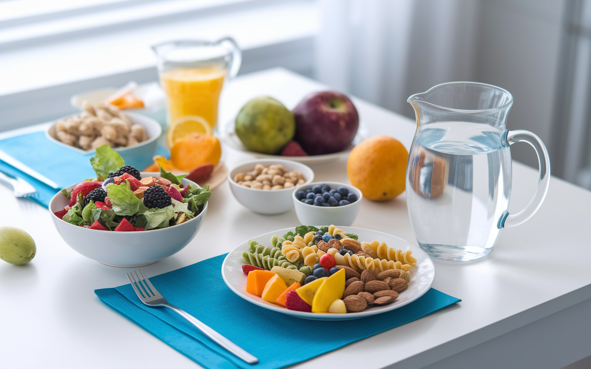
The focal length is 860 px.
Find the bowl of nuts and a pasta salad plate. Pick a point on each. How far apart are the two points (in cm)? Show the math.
Bowl of nuts: pixel (109, 133), depth ≈ 133.2 cm
Pasta salad plate: pixel (365, 238), depth ≈ 108.1 cm
Difference across the image ≈ 40.5 cm
Depth difference = 133.2 − 108.1 = 25.1 cm
Distance = √(difference across the image² + depth difference²) = √(40.5² + 25.1²) = 47.6 cm
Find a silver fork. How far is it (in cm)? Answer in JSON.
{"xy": [161, 301], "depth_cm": 98.4}
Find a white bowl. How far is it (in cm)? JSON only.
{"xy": [126, 241], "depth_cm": 100.0}
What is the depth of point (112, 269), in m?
1.07
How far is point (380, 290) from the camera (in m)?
0.96
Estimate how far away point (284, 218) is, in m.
1.21
